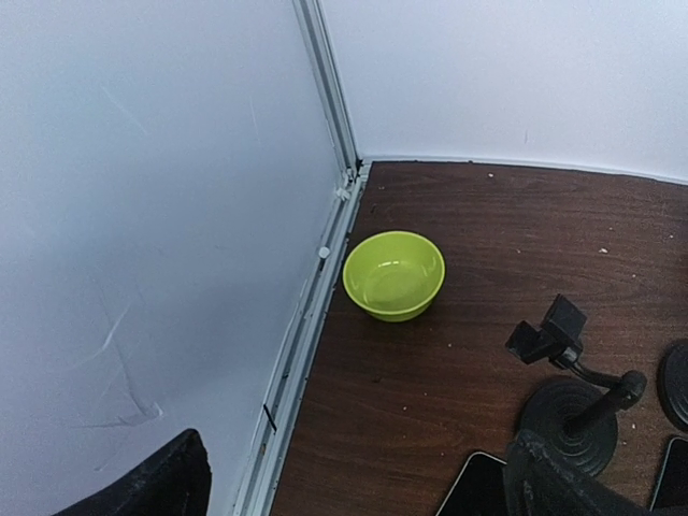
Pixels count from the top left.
* **sensor-to-spot at pixel (85, 240) distance:** 191mm
* **nearer to lens (the spot at pixel (168, 133) / the spot at pixel (397, 12)):** The spot at pixel (168, 133)
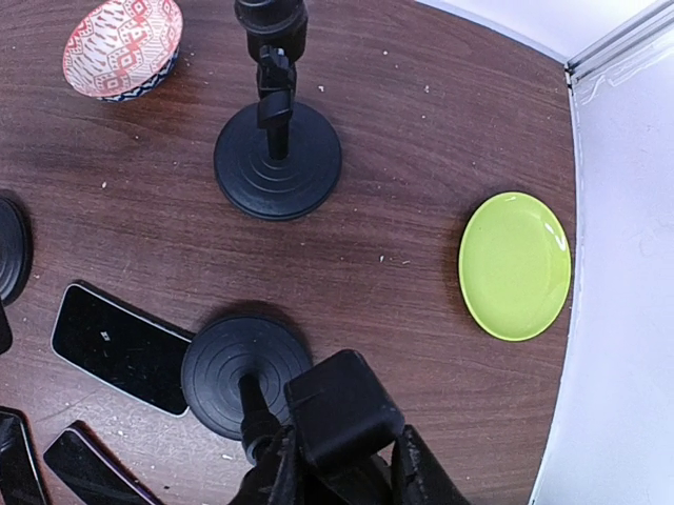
* **sensor-to-spot at pixel (181, 255) distance:** 286mm
